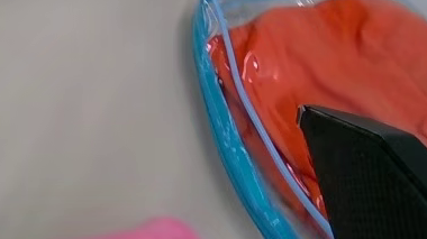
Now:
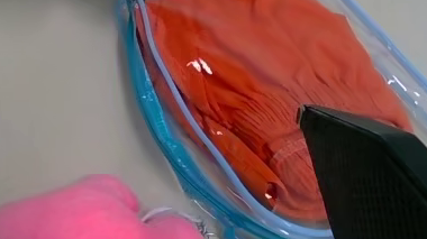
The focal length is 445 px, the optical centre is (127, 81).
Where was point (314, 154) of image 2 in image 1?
on the gripper
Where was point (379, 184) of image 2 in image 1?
on the gripper
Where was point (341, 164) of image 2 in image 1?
on the gripper
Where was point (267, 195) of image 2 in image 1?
out of view
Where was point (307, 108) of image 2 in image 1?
on the gripper
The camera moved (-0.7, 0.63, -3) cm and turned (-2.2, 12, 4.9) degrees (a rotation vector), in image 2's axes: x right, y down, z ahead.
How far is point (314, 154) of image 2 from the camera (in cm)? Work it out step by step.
Same point in image 1: it moves with the camera, so can't triangulate
Depth by eye ~ 9.6 cm
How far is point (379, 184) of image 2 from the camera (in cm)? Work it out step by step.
Same point in image 1: it moves with the camera, so can't triangulate
Depth by eye ~ 7.1 cm
